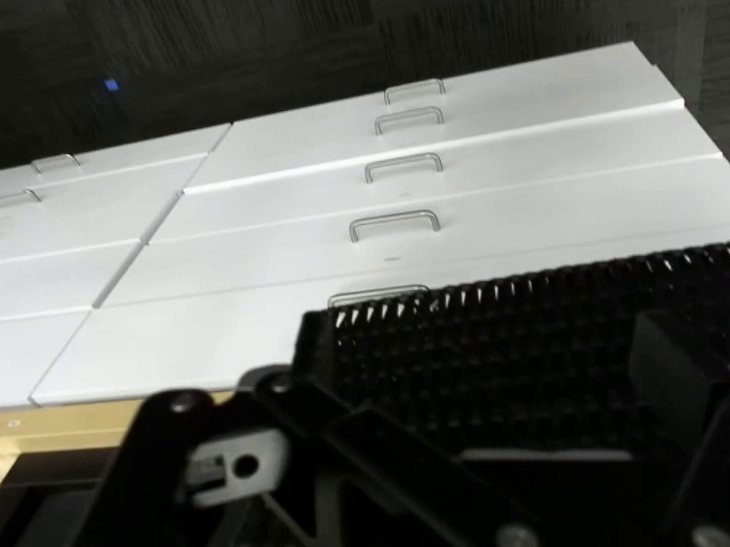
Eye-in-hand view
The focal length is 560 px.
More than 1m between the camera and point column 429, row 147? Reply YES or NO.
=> NO
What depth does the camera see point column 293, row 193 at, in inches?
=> 33.7in
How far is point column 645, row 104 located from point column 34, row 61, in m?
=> 1.298m
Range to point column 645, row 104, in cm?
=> 79.0cm
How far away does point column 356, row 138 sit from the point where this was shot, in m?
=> 0.953m
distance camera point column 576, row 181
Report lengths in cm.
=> 68.0cm
